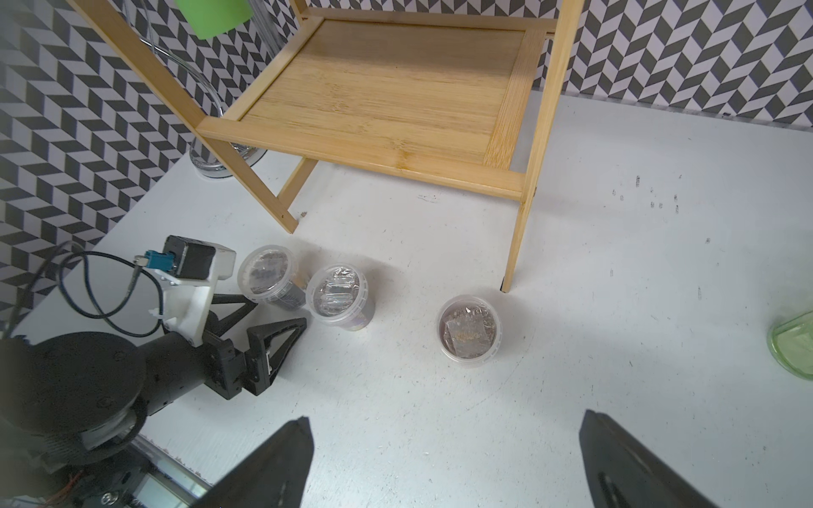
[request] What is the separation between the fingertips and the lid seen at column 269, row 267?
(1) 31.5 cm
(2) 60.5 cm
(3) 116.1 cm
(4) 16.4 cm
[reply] 1
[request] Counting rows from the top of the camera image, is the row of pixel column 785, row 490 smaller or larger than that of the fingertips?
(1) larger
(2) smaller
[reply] 1
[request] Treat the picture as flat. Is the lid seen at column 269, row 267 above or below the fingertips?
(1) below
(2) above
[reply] 2
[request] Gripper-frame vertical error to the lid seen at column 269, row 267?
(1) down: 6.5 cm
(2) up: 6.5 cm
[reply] 1
